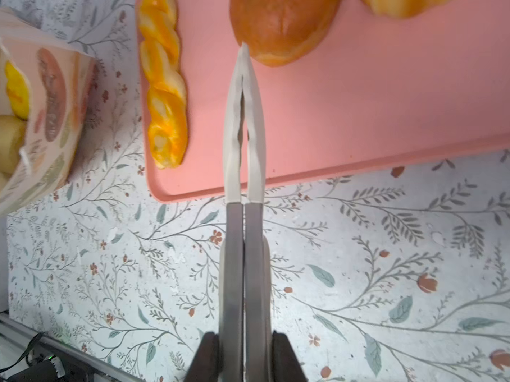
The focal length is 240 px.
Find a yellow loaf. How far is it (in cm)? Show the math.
Position in the image: (159, 48)
Opposite edges: (148, 84), (183, 81)
Span in pixels = sqrt((183 - 148)**2 + (84 - 81)**2) = 35 px
True span ~ 3.9 cm
Depth = focal length * true span / span in pixels = 240 * 3.9 / 35 = 26.7 cm
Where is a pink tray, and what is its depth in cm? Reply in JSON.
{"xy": [473, 78], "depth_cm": 15.9}
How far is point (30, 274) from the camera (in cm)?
49.7
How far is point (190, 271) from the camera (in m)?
0.284
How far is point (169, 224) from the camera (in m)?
0.300
